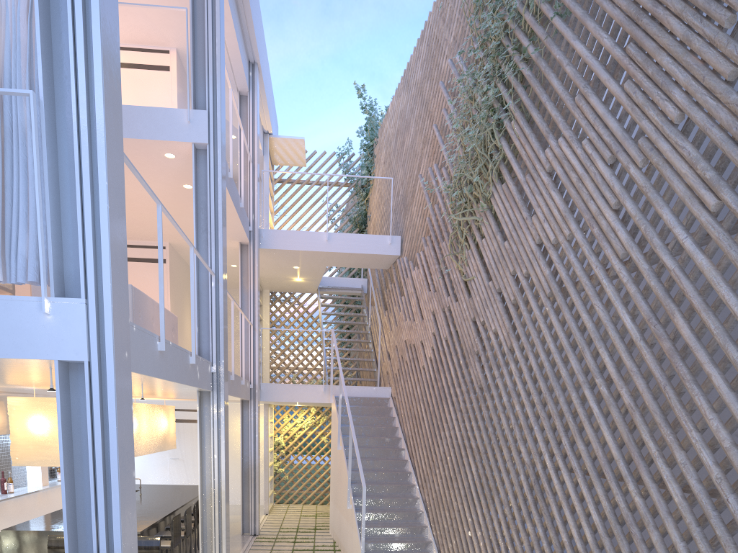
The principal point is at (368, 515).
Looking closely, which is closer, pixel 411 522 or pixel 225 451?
pixel 225 451

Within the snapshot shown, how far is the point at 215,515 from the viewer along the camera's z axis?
11.8 ft

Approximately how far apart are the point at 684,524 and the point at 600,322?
1.94 meters

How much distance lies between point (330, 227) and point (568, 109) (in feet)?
16.3

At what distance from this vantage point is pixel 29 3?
1.57 metres

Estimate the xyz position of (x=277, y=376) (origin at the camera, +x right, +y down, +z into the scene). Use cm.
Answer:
(-113, -170, 727)

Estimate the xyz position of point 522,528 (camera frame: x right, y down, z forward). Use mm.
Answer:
(734, 68, 2844)

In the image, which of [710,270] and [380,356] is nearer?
[710,270]

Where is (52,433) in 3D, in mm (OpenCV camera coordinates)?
(-1922, -496, 3598)

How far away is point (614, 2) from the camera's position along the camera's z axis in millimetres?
2129

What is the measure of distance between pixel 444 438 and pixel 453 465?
23cm

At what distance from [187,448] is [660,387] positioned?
20.3ft

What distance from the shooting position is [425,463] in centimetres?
450

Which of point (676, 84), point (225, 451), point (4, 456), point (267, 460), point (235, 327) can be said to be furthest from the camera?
point (235, 327)

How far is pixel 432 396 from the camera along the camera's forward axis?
4259mm

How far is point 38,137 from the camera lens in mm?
1630

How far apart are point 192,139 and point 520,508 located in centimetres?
267

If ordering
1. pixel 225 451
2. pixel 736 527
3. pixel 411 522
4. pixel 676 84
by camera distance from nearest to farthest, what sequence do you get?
pixel 736 527
pixel 676 84
pixel 225 451
pixel 411 522

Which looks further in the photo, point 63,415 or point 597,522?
point 597,522

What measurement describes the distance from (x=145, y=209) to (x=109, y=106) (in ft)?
10.2

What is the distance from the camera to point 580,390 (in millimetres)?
5226

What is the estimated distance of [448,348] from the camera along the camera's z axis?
3951mm

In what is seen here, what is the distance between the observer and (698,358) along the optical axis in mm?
1700
